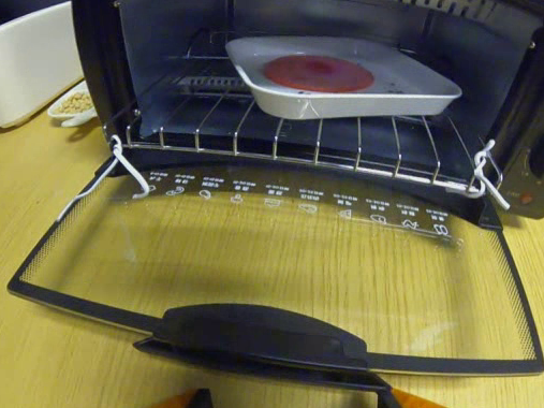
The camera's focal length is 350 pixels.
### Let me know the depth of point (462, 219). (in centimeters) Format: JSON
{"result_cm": 23.5}

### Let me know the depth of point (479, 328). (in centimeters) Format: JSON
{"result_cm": 16.7}

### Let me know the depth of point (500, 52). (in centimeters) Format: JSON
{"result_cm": 15.9}

